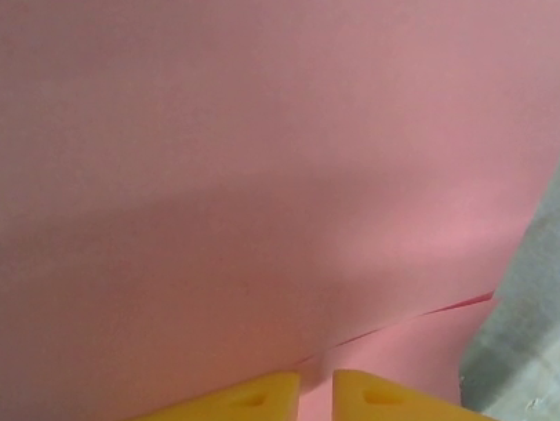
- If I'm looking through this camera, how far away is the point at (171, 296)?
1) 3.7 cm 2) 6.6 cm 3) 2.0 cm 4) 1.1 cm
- 2
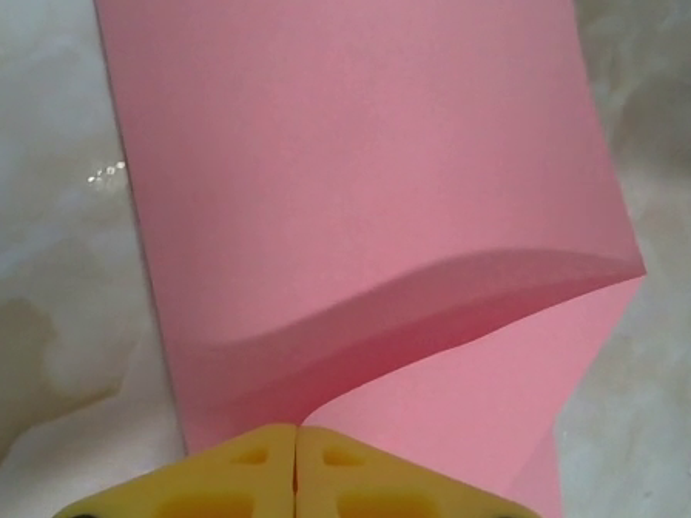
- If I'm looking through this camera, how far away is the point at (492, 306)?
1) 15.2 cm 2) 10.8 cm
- 1
